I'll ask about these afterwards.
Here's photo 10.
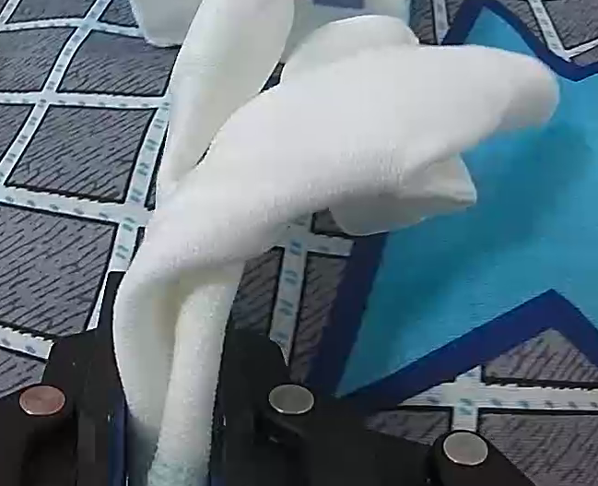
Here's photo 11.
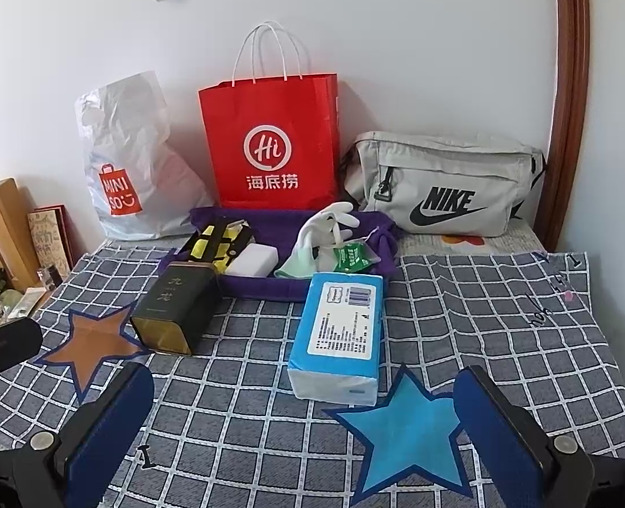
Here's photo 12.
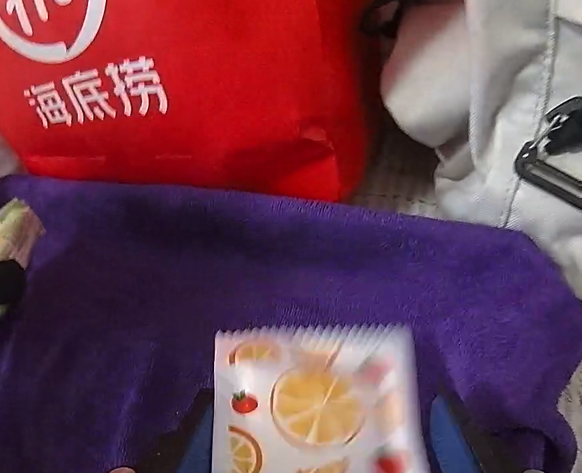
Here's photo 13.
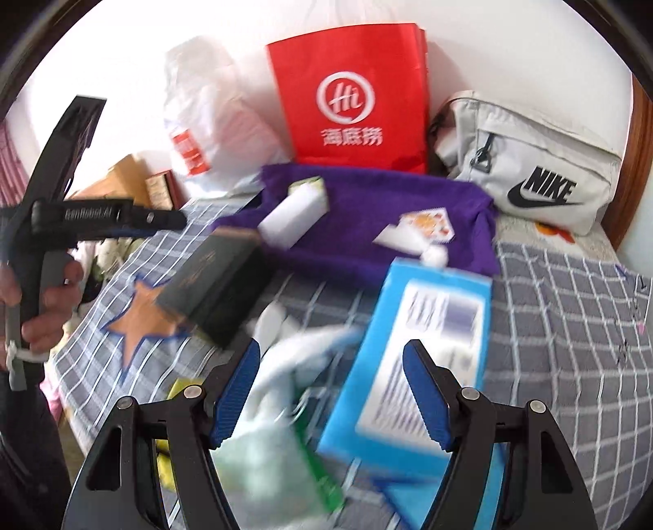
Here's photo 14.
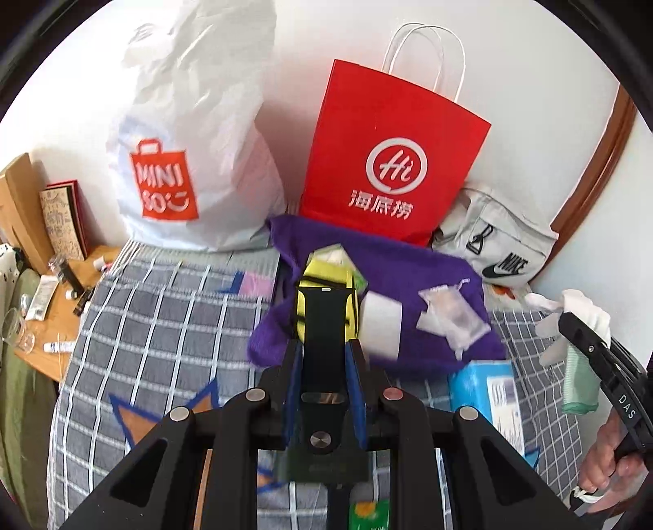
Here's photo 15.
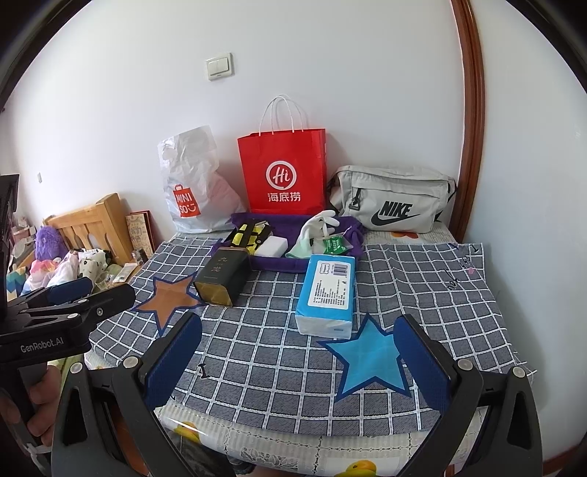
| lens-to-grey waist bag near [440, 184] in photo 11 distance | 576 millimeters |
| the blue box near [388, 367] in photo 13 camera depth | 148 millimeters |
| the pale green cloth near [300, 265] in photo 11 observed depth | 536 millimeters |
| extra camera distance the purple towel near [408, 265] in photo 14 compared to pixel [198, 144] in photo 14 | 216 millimeters |
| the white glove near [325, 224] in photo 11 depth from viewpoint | 580 millimeters |
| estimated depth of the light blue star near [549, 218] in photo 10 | 139 millimeters |
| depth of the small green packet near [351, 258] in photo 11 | 522 millimeters |
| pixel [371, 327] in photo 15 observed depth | 364 millimeters |
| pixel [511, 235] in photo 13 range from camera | 285 millimeters |
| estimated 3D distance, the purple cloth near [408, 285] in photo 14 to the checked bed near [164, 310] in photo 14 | 351 millimeters |
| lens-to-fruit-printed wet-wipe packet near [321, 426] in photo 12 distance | 138 millimeters |
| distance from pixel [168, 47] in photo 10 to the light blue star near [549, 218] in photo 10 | 130 millimeters |
